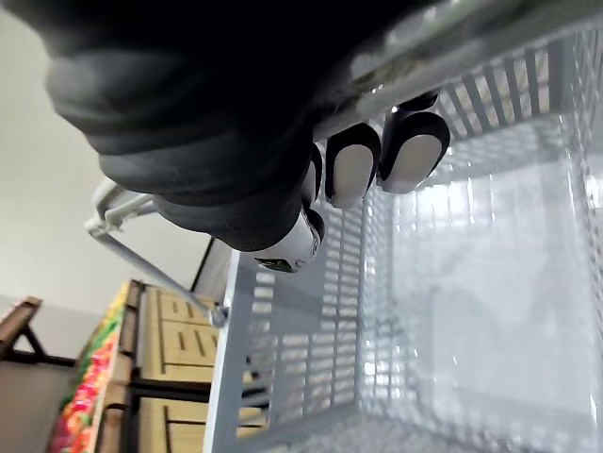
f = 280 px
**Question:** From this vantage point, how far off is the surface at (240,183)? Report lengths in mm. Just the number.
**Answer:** 63

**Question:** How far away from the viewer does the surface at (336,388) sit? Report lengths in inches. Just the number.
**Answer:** 11.5

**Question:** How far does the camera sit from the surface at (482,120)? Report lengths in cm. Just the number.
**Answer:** 25.6

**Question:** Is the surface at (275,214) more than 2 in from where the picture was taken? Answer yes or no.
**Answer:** yes

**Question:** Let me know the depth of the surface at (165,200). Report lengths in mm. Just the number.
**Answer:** 70

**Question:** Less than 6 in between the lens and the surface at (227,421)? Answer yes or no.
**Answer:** no

